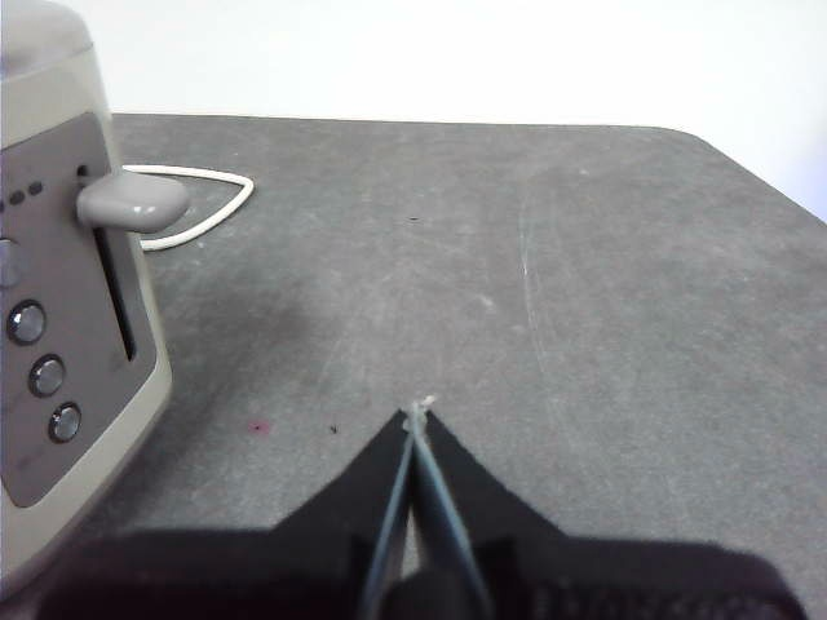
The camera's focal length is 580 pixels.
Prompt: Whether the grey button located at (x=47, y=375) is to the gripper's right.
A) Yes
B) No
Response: B

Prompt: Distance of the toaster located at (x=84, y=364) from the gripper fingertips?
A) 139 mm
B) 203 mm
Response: A

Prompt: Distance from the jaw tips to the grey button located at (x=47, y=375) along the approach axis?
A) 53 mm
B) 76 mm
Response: A

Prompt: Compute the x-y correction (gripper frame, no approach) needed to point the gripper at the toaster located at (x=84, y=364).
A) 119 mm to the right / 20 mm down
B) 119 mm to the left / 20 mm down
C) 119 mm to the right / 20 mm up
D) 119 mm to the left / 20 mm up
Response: B

